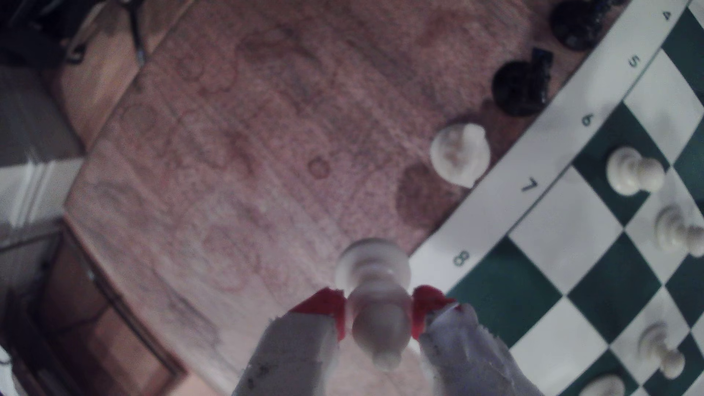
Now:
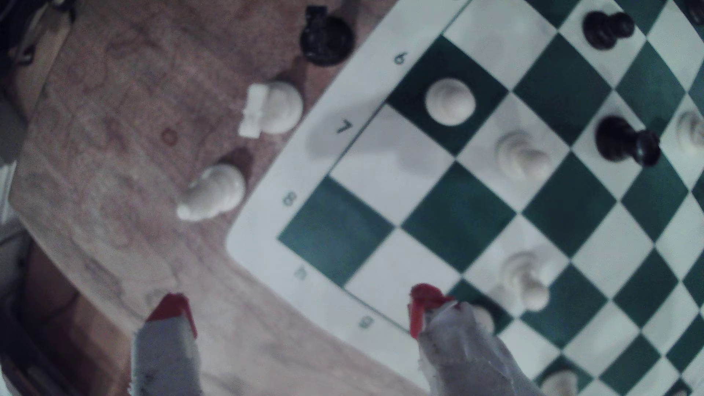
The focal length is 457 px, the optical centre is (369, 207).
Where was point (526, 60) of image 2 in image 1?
[684, 137]
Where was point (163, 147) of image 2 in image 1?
[308, 179]
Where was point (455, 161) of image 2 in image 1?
[624, 231]
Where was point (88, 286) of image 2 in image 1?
[168, 326]
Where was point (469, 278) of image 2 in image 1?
[614, 349]
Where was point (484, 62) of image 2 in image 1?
[654, 135]
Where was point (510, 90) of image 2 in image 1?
[671, 165]
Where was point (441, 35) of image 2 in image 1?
[622, 102]
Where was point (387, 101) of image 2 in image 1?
[573, 163]
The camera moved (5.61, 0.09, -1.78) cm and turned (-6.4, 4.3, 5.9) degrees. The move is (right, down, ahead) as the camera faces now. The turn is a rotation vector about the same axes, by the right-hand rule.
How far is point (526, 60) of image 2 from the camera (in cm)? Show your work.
In image 1: (684, 137)
Lens distortion: too large to triangulate
Depth by eye: about 17.1 cm
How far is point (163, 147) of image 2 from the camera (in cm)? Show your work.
In image 1: (308, 179)
Lens distortion: too large to triangulate
Depth by eye: about 18.6 cm
